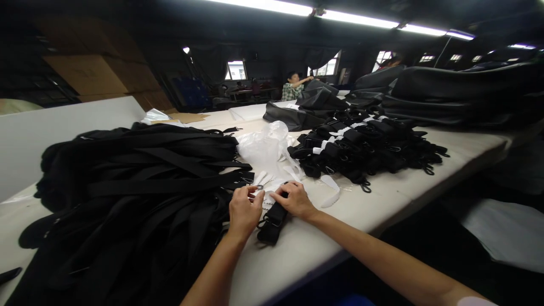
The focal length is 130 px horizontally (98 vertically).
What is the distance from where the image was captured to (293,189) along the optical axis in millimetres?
327

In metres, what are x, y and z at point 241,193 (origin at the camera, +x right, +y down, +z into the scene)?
(-0.073, 0.126, 0.306)

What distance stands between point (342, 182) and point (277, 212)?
0.840 ft

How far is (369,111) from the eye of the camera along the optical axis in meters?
0.55

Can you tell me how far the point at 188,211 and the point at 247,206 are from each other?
130 mm

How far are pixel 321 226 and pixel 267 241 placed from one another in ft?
0.41

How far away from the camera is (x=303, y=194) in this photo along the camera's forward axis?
32.3 centimetres

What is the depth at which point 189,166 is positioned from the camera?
355 millimetres

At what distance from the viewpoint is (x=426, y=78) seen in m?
0.73

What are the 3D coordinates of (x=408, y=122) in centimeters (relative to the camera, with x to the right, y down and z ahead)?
(48.5, -13.7, 47.2)

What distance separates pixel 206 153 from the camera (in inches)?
18.57

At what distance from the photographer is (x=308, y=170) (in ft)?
1.51

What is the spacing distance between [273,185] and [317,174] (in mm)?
159

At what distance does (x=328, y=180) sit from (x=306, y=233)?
213 mm

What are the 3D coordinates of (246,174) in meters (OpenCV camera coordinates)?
(-0.093, 0.104, 0.461)

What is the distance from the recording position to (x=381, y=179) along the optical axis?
45.5 cm

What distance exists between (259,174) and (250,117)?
0.91m

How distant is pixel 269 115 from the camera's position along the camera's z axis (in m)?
1.10
